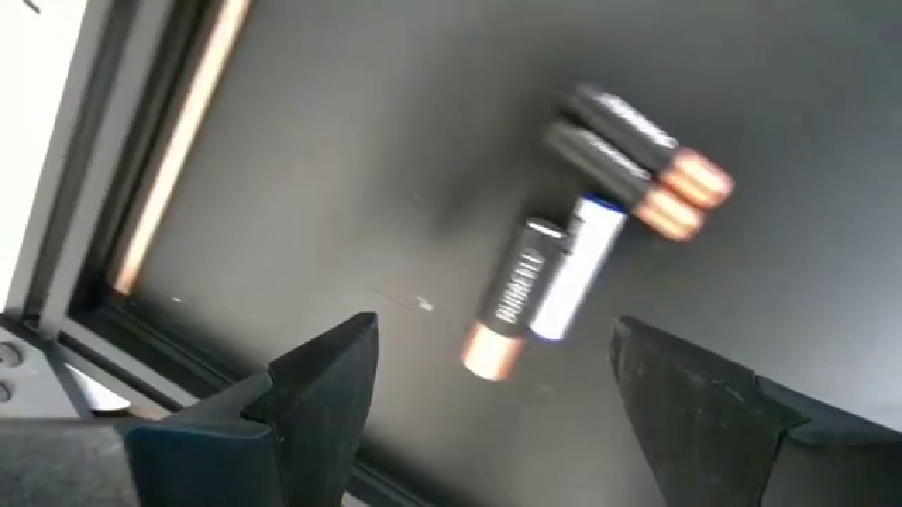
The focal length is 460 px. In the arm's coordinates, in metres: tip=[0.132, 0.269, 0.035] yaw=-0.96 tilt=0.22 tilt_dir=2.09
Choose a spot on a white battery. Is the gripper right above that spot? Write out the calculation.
White battery: pixel (596, 223)
Going straight down, the gripper lands at: (506, 305)
Offset right in the image ≈ 0.022 m
Offset up in the image ≈ 0.023 m
Image right, in the arm's axes = (cos(yaw), sin(yaw)) = (cos(-0.96), sin(-0.96)) = (0.574, -0.819)
Image up, in the arm's axes = (-sin(yaw), cos(yaw)) = (0.819, 0.574)
Move = offset right · image right + offset up · image up = 0.022 · (0.574, -0.819) + 0.023 · (0.819, 0.574) = (0.031, -0.005) m
Target = tip + move = (0.132, 0.269) + (0.031, -0.005) = (0.163, 0.264) m
Length of the move = √(0.031² + (-0.005)²) = 0.031 m
Lined up (within 0.02 m)? 0.031 ≥ 0.02, so no
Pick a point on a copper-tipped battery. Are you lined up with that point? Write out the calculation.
Copper-tipped battery: pixel (493, 347)
Going straight down, the gripper lands at: (506, 305)
Offset right in the image ≈ -0.003 m
Offset up in the image ≈ -0.013 m
Image right, in the arm's axes = (cos(yaw), sin(yaw)) = (cos(-0.96), sin(-0.96)) = (0.574, -0.819)
Image up, in the arm's axes = (-sin(yaw), cos(yaw)) = (0.819, 0.574)
Move = offset right · image right + offset up · image up = -0.003 · (0.574, -0.819) + (-0.013) · (0.819, 0.574) = (-0.012, -0.005) m
Target = tip + move = (0.132, 0.269) + (-0.012, -0.005) = (0.120, 0.264) m
Length of the move = √((-0.012)² + (-0.005)²) = 0.013 m
Lined up (within 0.02 m)? 0.013 < 0.02, so yes
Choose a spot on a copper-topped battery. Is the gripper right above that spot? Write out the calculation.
Copper-topped battery: pixel (622, 178)
Going straight down, the gripper lands at: (506, 305)
Offset right in the image ≈ 0.027 m
Offset up in the image ≈ 0.036 m
Image right, in the arm's axes = (cos(yaw), sin(yaw)) = (cos(-0.96), sin(-0.96)) = (0.574, -0.819)
Image up, in the arm's axes = (-sin(yaw), cos(yaw)) = (0.819, 0.574)
Move = offset right · image right + offset up · image up = 0.027 · (0.574, -0.819) + 0.036 · (0.819, 0.574) = (0.045, -0.001) m
Target = tip + move = (0.132, 0.269) + (0.045, -0.001) = (0.177, 0.268) m
Length of the move = √(0.045² + (-0.001)²) = 0.045 m
Lined up (within 0.02 m)? 0.045 ≥ 0.02, so no
